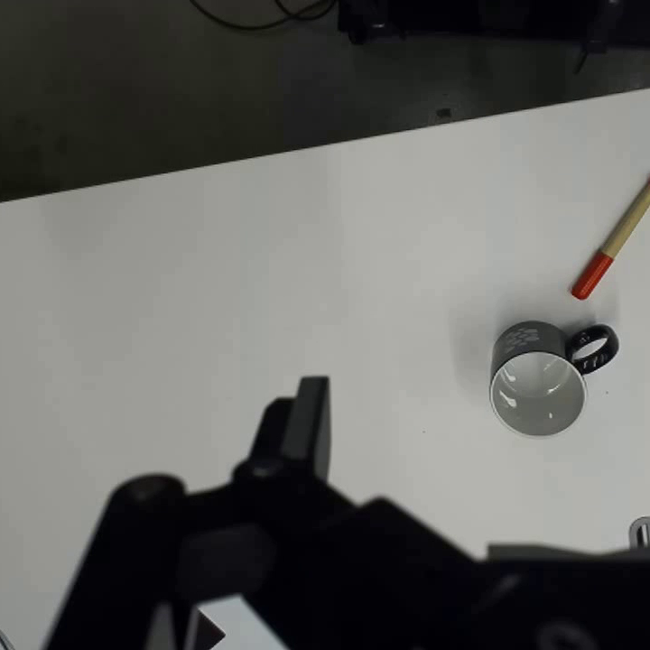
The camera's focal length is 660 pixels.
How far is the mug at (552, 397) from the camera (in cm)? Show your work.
Actual span: about 10.9 cm
Edges: (550, 435), (556, 327)
Span in pixels = sqrt((556 - 550)^2 + (435 - 327)^2) = 108 px
Distance = focal length * actual span / span in pixels = 660 * 10.9 / 108 = 66.6 cm
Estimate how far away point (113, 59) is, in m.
1.544
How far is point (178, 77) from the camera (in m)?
1.526
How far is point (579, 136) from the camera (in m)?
0.626
